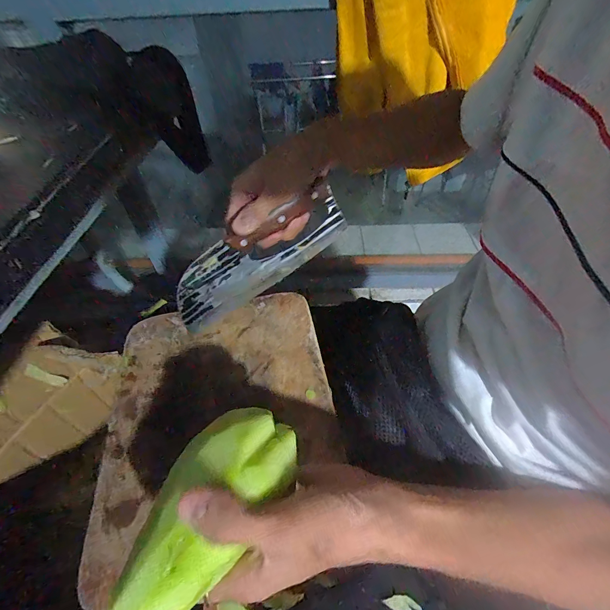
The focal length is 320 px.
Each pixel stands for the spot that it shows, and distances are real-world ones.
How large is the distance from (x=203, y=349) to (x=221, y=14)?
1.667ft

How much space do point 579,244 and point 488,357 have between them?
0.357 feet

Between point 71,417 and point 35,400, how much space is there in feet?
0.24

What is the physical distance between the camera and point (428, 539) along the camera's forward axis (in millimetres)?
199

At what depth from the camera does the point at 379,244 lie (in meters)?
1.27

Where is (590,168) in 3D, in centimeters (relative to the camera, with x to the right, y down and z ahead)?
(18.4, -8.8, 20.8)

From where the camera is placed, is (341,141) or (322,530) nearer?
(322,530)

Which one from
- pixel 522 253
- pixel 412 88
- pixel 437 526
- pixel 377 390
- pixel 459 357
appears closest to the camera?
pixel 437 526

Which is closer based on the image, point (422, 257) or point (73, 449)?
point (73, 449)

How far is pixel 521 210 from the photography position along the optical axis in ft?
0.85

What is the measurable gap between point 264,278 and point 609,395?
1.042 feet

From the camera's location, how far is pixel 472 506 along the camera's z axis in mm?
219

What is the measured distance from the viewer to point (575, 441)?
22.9cm

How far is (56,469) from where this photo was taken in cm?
57.1

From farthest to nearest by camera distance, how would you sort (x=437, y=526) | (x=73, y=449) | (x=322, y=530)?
(x=73, y=449) → (x=437, y=526) → (x=322, y=530)

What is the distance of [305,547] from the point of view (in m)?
0.17

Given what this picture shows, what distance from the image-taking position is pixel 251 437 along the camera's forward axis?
8.26 inches

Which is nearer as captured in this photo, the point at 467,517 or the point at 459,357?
the point at 467,517

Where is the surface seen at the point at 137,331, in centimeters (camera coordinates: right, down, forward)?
(-21.6, 3.5, 41.6)

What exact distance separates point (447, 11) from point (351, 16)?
0.465 feet

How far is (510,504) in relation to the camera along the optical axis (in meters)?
0.23

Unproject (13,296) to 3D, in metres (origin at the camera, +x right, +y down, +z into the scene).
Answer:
(-0.239, -0.007, 0.264)

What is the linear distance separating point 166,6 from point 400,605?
0.62 m
